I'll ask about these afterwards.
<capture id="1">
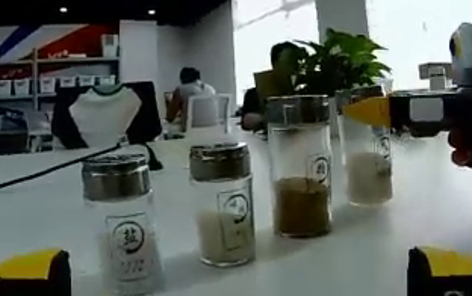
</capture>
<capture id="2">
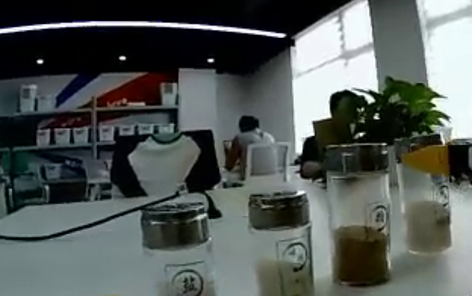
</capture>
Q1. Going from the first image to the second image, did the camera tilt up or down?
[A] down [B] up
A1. [B]

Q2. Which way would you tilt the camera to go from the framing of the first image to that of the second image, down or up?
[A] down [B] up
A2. [B]

